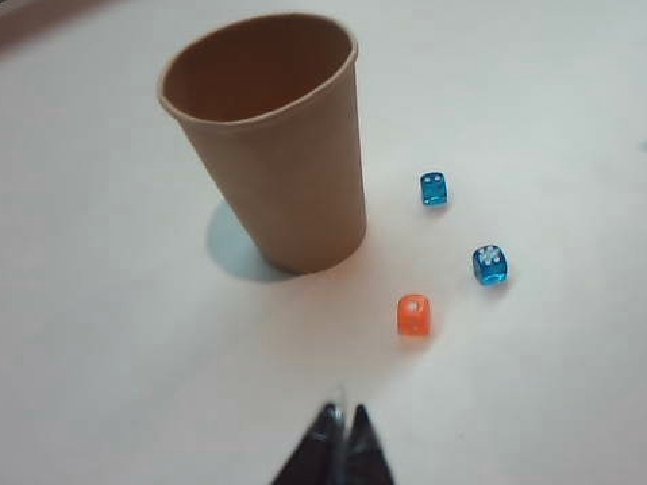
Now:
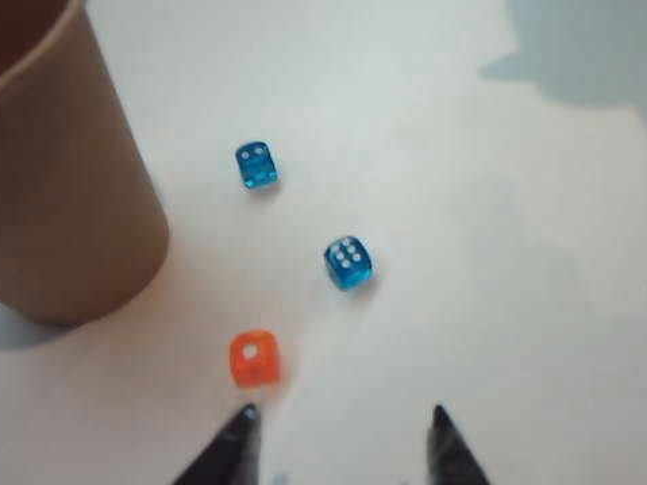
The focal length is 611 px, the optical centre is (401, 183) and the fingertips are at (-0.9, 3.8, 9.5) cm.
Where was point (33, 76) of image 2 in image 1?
[309, 104]
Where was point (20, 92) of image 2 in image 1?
[297, 114]
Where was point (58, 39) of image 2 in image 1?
[333, 82]
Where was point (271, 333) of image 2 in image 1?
[428, 300]
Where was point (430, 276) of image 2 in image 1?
[552, 286]
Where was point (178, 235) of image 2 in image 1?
[372, 228]
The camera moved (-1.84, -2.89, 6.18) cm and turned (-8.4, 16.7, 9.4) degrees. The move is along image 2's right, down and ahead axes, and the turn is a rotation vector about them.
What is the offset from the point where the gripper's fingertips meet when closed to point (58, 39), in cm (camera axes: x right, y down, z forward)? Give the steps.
Same point in image 1: (333, 82)
Lens distortion: small
Corrected for the turn = (333, 82) rotated by (8.4, -16.7, -9.4) degrees = (109, 4)
Disparity in x = 109 - 58 = 51 px
Pixels from centre = 109 - 401 = -292 px
Depth = (focal length · move right - pixels from centre · move ahead) / disparity = (611 · (-1.84) - (-292) · 6.18) / 51 = (-1124.24 - (-1804.56)) / 51 = 680.32 / 51 = 13.3 cm
Right of the camera = (x - centre x) · depth / focal length = (58 - 401) · 13.3 / 611 = -7.5 cm
Down from the camera = (y - centre y) · depth / focal length = (39 - 183) · 13.3 / 611 = -3.1 cm
From the fingertips = (right, down, depth) - fingertips = (-7.5, -3.1, 13.3) - (-0.9, 3.8, 9.5) = (-6.6, -6.9, 3.8) cm
Between the fingers? no
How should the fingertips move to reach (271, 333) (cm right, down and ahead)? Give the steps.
Same point in image 1: (428, 300)
Lens distortion: small
Corrected for the turn = (428, 300) rotated by (8.4, -16.7, -9.4) degrees = (260, 219)
Disparity in y = 219 - 333 = -114 px
Pixels from centre = 219 - 183 = 36 px
Depth = (focal length · move down - pixels from centre · move ahead) / disparity = (611 · (-2.89) - 36 · 6.18) / (-114) = (-1765.79 - 222.48) / (-114) = -1988.27 / (-114) = 17.4 cm
Right of the camera = (x - centre x) · depth / focal length = (271 - 401) · 17.4 / 611 = -3.7 cm
Down from the camera = (y - centre y) · depth / focal length = (333 - 183) · 17.4 / 611 = 4.3 cm
From the fingertips = (right, down, depth) - fingertips = (-3.7, 4.3, 17.4) - (-0.9, 3.8, 9.5) = (-2.8, 0.5, 7.9) cm
Between the fingers? no
